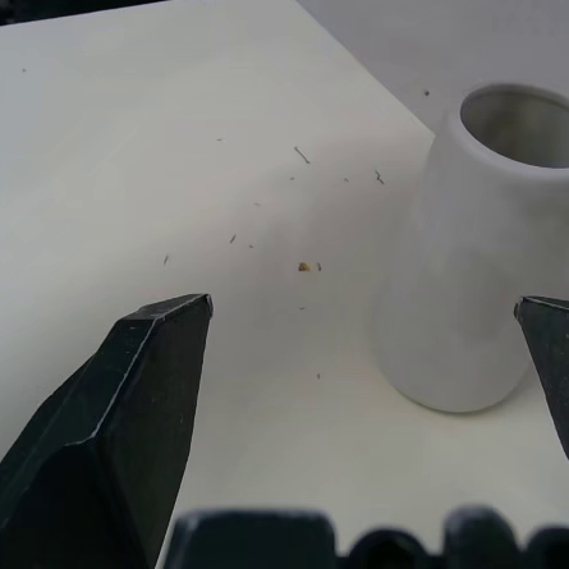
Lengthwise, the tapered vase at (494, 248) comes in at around 15.1cm.
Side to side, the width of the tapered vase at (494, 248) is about 6.5cm.
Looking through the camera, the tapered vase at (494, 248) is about 18.4cm away.
